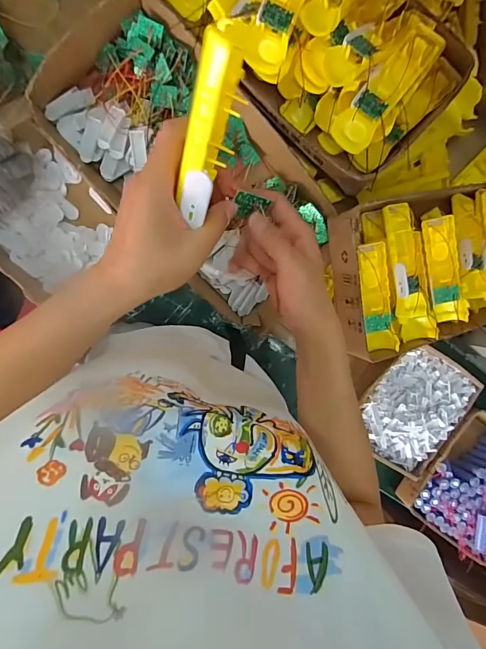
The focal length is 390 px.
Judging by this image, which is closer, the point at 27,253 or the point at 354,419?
the point at 354,419

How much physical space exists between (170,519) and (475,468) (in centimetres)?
64.2

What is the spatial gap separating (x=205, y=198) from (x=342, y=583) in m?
0.26

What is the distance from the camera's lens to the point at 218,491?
0.23 m

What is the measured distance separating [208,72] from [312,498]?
263 millimetres

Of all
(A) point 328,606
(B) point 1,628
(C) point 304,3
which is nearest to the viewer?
(B) point 1,628

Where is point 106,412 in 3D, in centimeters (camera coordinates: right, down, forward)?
(-8.2, 5.4, 24.0)

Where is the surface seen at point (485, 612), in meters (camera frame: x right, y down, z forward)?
(0.607, 0.721, 0.923)

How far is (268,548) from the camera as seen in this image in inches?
8.65

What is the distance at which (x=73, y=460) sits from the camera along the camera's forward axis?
208mm

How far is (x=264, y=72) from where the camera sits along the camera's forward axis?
493 mm

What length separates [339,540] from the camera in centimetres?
23.0

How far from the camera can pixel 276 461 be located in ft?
0.85

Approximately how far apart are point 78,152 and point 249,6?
0.29 metres

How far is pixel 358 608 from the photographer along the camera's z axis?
0.673 ft

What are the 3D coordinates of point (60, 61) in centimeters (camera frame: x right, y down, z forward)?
(-23.0, -33.1, 52.4)

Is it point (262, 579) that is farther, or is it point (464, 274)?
point (464, 274)

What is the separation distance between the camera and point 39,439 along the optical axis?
0.721 ft

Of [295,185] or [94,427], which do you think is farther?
[295,185]

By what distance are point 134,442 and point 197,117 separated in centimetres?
20.2

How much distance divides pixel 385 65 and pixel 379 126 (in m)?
0.07

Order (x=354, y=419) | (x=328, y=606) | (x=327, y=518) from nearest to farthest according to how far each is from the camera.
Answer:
(x=328, y=606) → (x=327, y=518) → (x=354, y=419)

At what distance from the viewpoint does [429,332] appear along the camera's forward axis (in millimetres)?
581
